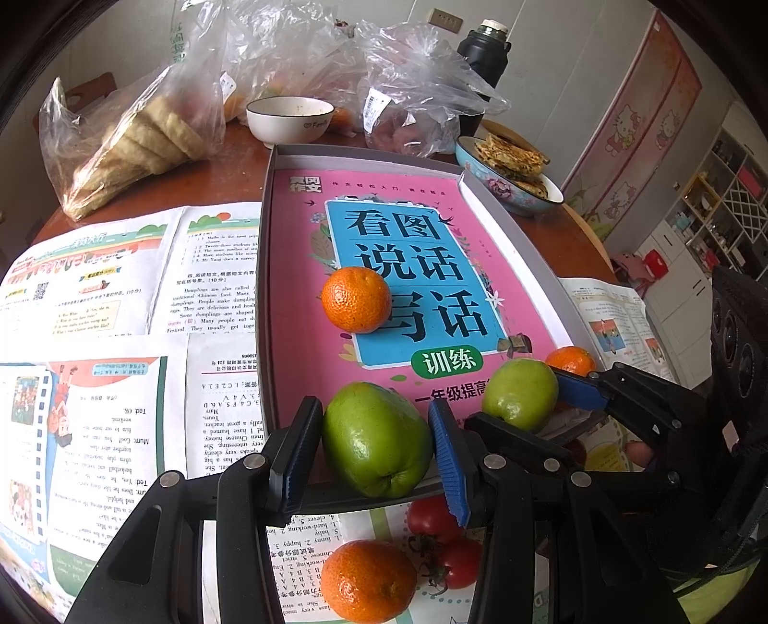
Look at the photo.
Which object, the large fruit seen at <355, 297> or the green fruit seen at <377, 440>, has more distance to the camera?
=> large fruit
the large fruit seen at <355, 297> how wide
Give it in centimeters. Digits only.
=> 3.8
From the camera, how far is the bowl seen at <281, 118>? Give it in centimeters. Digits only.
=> 25.7
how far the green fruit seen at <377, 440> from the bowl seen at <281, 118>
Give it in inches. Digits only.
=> 13.2
